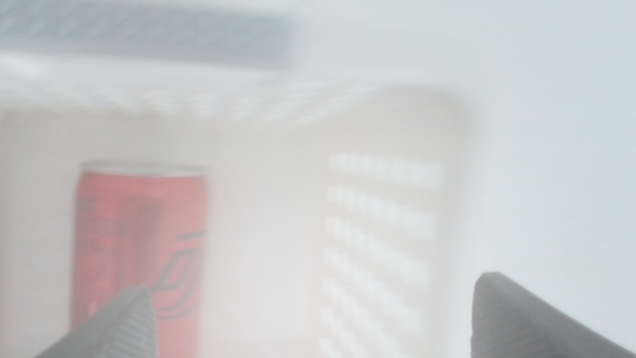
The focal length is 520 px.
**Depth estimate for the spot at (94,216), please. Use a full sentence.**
The image puts the spot at (94,216) at a depth of 8 in.

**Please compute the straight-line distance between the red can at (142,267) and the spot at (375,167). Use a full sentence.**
distance from the red can at (142,267) to the spot at (375,167) is roughly 4 in

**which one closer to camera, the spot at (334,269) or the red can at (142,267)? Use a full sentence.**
Of the spot at (334,269) and the red can at (142,267), the camera is closer to the red can at (142,267).

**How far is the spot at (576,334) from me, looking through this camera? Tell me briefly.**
The spot at (576,334) is at a depth of 3 in.

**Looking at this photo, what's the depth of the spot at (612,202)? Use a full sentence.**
Along the camera's viewing axis, the spot at (612,202) is 12 in out.

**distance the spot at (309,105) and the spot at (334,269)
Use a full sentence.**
The actual distance between the spot at (309,105) and the spot at (334,269) is close to 3 in.

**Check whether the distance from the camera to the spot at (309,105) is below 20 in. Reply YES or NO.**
YES.

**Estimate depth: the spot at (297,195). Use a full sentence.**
From the viewpoint of this photo, the spot at (297,195) is 10 in away.

